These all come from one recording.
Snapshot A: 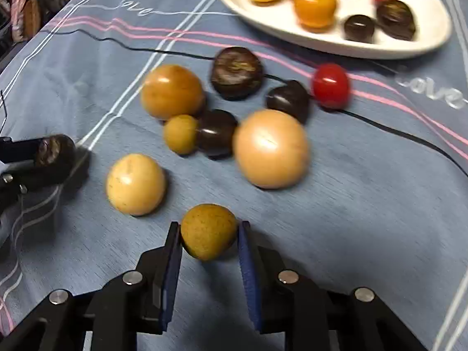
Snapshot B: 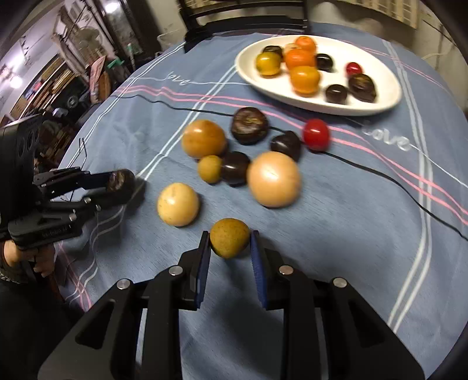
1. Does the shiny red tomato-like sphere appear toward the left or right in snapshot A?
right
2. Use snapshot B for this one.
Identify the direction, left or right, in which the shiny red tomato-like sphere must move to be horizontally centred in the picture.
left
